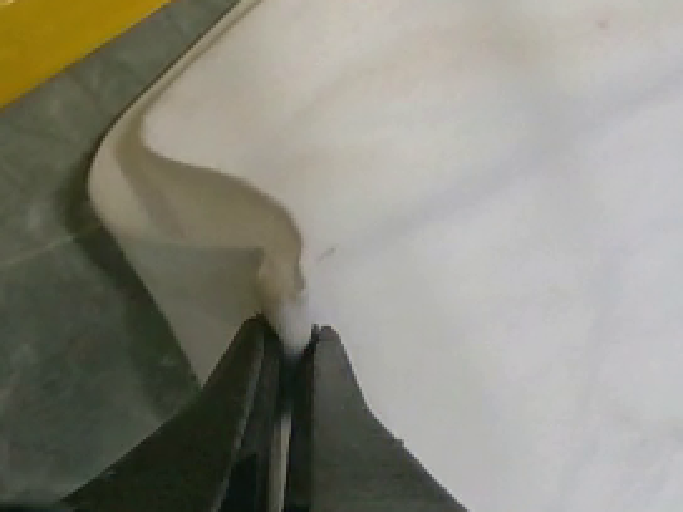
The camera sees the spot at (518, 106) at a depth of 0.227 meters.
The spot at (553, 392) has a depth from the camera of 0.268 meters.
Along the camera's viewing axis, the spot at (480, 410) is 0.254 meters out.
The distance from the spot at (485, 382) to the spot at (126, 279) is 0.104 meters.
